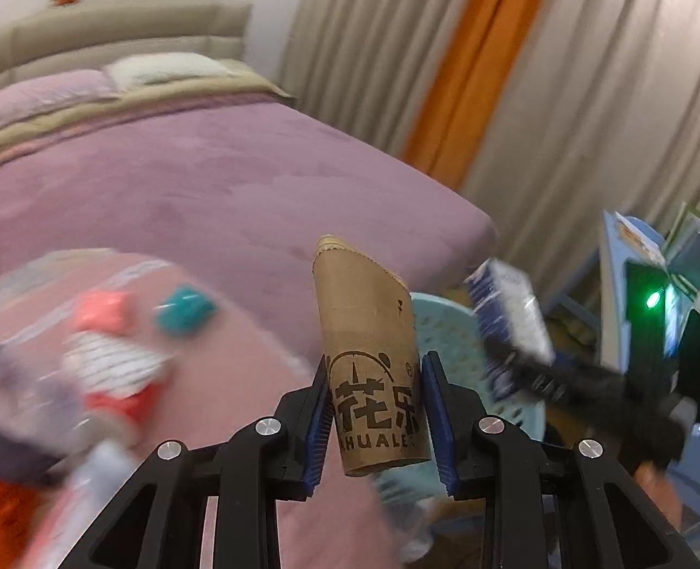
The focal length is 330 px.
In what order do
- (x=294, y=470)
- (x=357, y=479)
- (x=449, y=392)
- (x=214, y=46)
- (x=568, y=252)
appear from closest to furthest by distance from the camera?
(x=294, y=470)
(x=449, y=392)
(x=357, y=479)
(x=568, y=252)
(x=214, y=46)

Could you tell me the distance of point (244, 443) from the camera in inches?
2.83

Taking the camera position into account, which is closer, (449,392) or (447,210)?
(449,392)

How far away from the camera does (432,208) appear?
1.063m

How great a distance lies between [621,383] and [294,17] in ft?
9.483

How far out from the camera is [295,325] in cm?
56.8

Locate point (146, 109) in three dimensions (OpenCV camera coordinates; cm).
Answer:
(-92.9, -76.2, 112.9)

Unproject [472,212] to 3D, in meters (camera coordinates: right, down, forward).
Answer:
(0.447, -0.266, 1.146)

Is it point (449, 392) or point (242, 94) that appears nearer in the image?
point (449, 392)

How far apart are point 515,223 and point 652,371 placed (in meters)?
1.724

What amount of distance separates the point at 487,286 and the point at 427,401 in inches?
7.51

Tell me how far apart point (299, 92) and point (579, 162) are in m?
1.990

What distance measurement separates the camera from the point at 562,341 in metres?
1.553

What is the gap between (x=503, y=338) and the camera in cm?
23.1

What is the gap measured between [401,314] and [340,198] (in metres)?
0.861

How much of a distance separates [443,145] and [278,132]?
0.938 meters

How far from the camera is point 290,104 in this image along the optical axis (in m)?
2.272

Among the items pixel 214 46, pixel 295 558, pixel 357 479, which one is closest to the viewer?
pixel 295 558

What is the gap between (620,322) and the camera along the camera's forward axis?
50.3 cm

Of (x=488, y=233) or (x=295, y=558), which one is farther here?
(x=488, y=233)

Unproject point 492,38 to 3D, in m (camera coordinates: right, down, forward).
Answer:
(0.704, -1.295, 1.264)

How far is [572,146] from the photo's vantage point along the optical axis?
1.256 m

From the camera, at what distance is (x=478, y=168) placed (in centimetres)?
163.8
